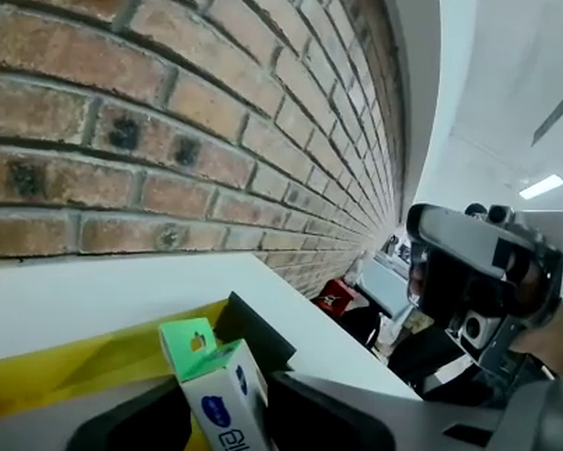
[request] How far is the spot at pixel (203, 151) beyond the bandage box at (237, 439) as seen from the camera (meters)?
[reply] 0.208
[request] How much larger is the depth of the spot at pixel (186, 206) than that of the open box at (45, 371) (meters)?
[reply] 0.226
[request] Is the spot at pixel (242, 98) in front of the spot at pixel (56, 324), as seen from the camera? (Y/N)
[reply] N
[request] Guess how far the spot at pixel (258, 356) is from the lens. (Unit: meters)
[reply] 0.166
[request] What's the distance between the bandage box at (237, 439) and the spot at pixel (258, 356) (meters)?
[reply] 0.118
